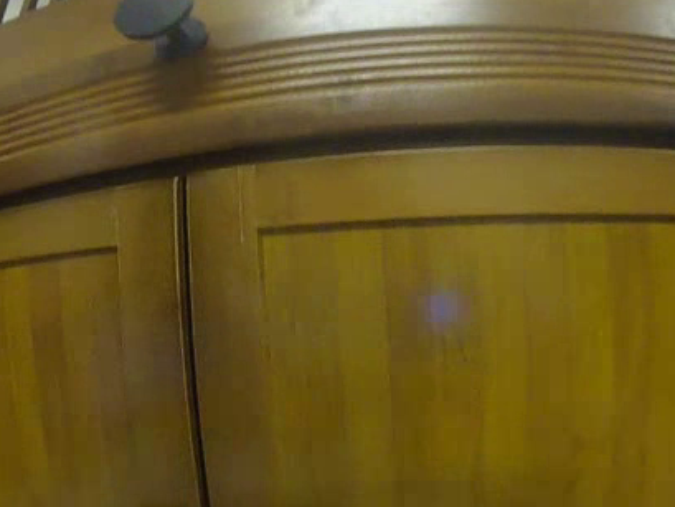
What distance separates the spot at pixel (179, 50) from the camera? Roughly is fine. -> 239 millimetres
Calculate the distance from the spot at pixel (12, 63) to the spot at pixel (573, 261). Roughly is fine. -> 328 millimetres
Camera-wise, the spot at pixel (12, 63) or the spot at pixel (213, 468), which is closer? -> the spot at pixel (213, 468)
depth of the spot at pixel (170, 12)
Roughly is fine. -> 210 millimetres
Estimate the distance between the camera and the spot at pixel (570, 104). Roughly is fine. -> 210 millimetres
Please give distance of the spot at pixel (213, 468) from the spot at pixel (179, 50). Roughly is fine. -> 228 millimetres
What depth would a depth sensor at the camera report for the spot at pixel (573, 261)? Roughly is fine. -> 201 millimetres
